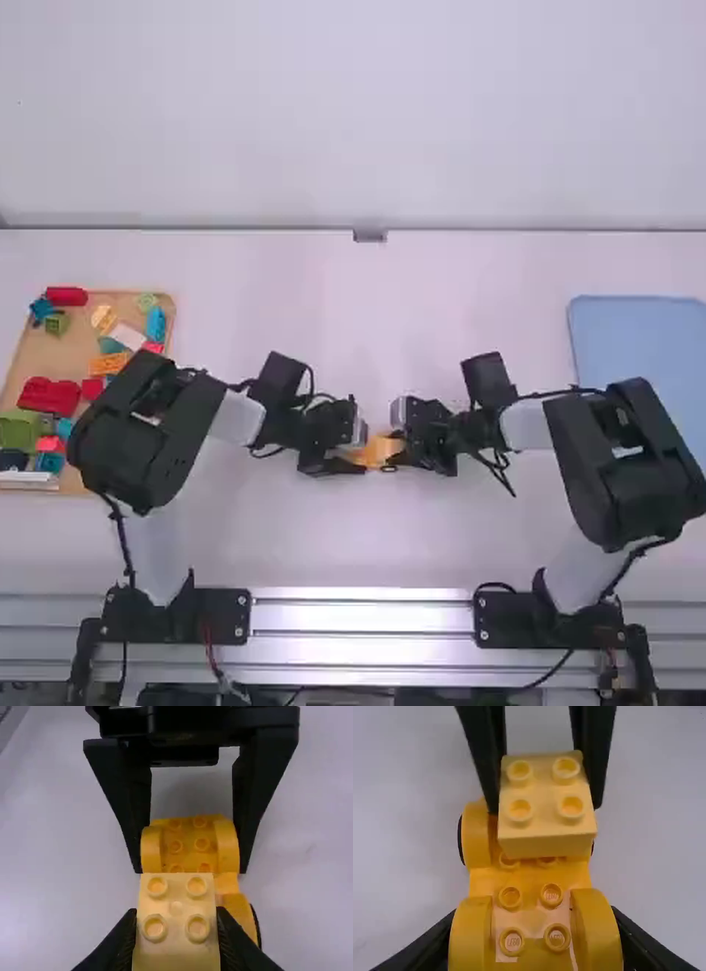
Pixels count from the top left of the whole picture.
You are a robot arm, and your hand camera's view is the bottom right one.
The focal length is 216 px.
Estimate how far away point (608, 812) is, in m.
0.137
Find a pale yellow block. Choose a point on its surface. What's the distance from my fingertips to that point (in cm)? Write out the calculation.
Where the fingertips would meet: at (535, 918), depth: about 9.5 cm
Pale yellow block: at (546, 827), depth: about 7.1 cm
Forward = object depth - fingertip depth = 7.1 - 9.5 = -2.4 cm
Right of the fingertips: about 0.4 cm
Down from the fingertips: about -3.9 cm
Total distance = sqrt(forward^2 + right^2 + down^2) = sqrt((-2.4)^2 + 0.4^2 + (-3.9)^2) = 4.6 cm
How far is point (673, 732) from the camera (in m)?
0.177
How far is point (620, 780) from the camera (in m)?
0.150
